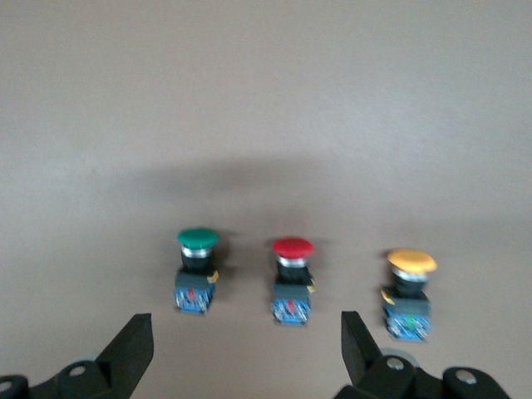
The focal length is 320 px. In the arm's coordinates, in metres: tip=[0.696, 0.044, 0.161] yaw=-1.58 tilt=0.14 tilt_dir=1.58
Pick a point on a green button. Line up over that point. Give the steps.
Green button: pixel (198, 238)
Spot straight below the gripper: (275, 247)
Error right in the image ≈ -0.073 m
Error up in the image ≈ 0.007 m
Image right, in the arm's axes = (cos(yaw), sin(yaw)) = (cos(-1.58), sin(-1.58)) = (-0.009, -1.000)
Image up, in the arm's axes = (-sin(yaw), cos(yaw)) = (1.000, -0.009)
Move = error right · image right + error up · image up = -0.073 · (-0.009, -1.000) + 0.007 · (1.000, -0.009) = (0.008, 0.073) m
New position = tip + move = (0.696, 0.044) + (0.008, 0.073) = (0.704, 0.117) m
Distance to move = √(0.008² + 0.073²) = 0.073 m
Already lined up (within 0.02 m)? 0.073 ≥ 0.02, so no
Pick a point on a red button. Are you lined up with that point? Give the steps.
Red button: pixel (293, 248)
Spot straight below the gripper: (275, 247)
Error right in the image ≈ 0.017 m
Error up in the image ≈ 0.000 m
Image right, in the arm's axes = (cos(yaw), sin(yaw)) = (cos(-1.58), sin(-1.58)) = (-0.009, -1.000)
Image up, in the arm's axes = (-sin(yaw), cos(yaw)) = (1.000, -0.009)
Move = error right · image right + error up · image up = 0.017 · (-0.009, -1.000) + 0.000 · (1.000, -0.009) = (0.000, -0.017) m
New position = tip + move = (0.696, 0.044) + (0.000, -0.017) = (0.696, 0.027) m
Distance to move = √(0.000² + (-0.017)²) = 0.017 m
Lined up (within 0.02 m)? 0.017 < 0.02, so yes
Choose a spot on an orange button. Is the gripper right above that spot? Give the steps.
Orange button: pixel (411, 262)
Spot straight below the gripper: (275, 247)
Error right in the image ≈ 0.123 m
Error up in the image ≈ -0.012 m
Image right, in the arm's axes = (cos(yaw), sin(yaw)) = (cos(-1.58), sin(-1.58)) = (-0.009, -1.000)
Image up, in the arm's axes = (-sin(yaw), cos(yaw)) = (1.000, -0.009)
Move = error right · image right + error up · image up = 0.123 · (-0.009, -1.000) + (-0.012) · (1.000, -0.009) = (-0.013, -0.123) m
New position = tip + move = (0.696, 0.044) + (-0.013, -0.123) = (0.683, -0.079) m
Distance to move = √((-0.013)² + (-0.123)²) = 0.124 m
Lined up (within 0.02 m)? 0.124 ≥ 0.02, so no
